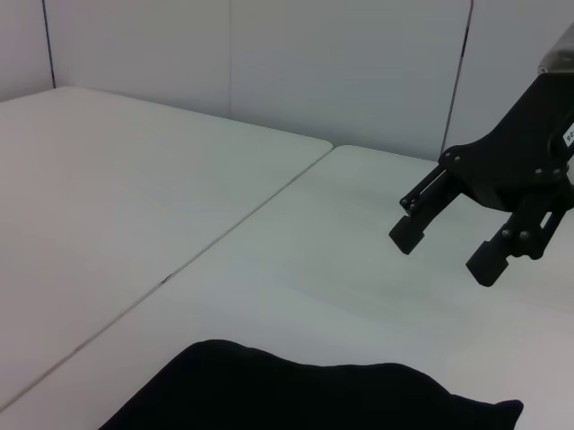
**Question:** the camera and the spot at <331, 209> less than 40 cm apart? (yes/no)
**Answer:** No

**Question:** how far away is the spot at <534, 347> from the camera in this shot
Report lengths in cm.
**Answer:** 46.8 cm

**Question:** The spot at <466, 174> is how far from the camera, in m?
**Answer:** 0.405 m

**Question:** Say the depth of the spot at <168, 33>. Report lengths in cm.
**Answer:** 96.5 cm

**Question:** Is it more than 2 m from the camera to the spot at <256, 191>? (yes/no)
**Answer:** No

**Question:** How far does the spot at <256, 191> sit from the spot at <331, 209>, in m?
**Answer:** 0.104 m

